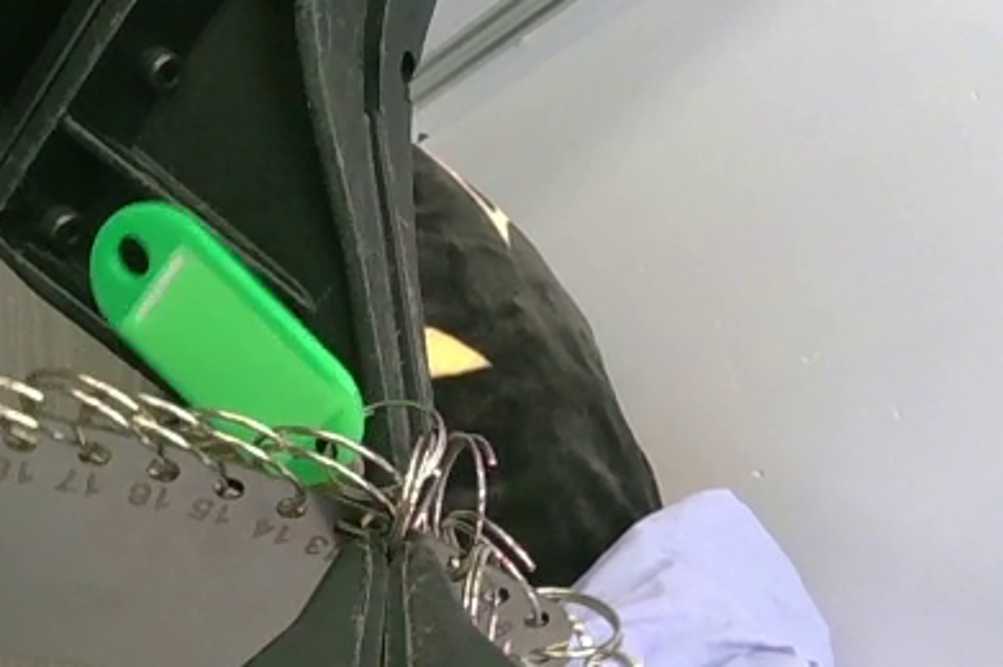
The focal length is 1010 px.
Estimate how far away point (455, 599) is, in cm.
11.7
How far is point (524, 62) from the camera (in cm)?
94.3
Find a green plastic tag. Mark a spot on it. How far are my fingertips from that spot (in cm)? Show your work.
Where the fingertips would meet: pixel (386, 563), depth ~ 14.9 cm
Green plastic tag: pixel (173, 291), depth ~ 15.0 cm
Ahead = object depth - fingertip depth = 15.0 - 14.9 = 0.1 cm
Right of the fingertips ~ -3.2 cm
Down from the fingertips ~ -4.0 cm
Total distance = sqrt(ahead**2 + right**2 + down**2) = sqrt(0.1**2 + (-3.2)**2 + (-4.0)**2) = 5.1 cm
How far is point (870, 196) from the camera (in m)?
0.71
